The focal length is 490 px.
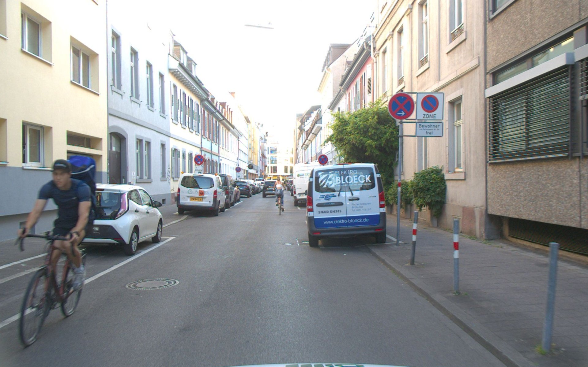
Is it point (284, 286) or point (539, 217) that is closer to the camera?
point (284, 286)

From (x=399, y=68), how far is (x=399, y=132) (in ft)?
8.40

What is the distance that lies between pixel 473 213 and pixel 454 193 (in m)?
1.59

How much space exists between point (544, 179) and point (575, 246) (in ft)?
3.98

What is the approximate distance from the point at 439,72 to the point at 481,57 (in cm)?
316

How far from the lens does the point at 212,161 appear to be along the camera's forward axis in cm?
4859

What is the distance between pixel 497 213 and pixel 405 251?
8.05 ft

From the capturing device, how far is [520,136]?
9695mm

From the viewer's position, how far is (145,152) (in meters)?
24.5

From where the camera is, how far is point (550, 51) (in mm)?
8797

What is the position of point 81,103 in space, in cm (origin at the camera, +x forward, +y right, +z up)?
(1637, -719, 243)

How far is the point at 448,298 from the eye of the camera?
6.33 m

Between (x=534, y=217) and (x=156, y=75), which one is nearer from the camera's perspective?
(x=534, y=217)

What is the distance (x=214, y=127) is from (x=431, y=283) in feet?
143

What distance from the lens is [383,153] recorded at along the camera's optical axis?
20.5m

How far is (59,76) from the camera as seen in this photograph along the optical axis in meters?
14.7

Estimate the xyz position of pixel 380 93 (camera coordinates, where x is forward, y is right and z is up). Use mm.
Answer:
(24144, 3968, 4044)

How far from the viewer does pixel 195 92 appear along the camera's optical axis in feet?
123

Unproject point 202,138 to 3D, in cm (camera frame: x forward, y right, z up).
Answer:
(4155, -812, 341)

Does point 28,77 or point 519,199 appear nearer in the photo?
point 519,199

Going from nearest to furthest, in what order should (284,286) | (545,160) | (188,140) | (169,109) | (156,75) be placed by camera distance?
(284,286), (545,160), (156,75), (169,109), (188,140)

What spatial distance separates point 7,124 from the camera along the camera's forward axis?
12.0 m

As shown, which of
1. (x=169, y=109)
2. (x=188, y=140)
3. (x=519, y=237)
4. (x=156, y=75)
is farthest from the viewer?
(x=188, y=140)
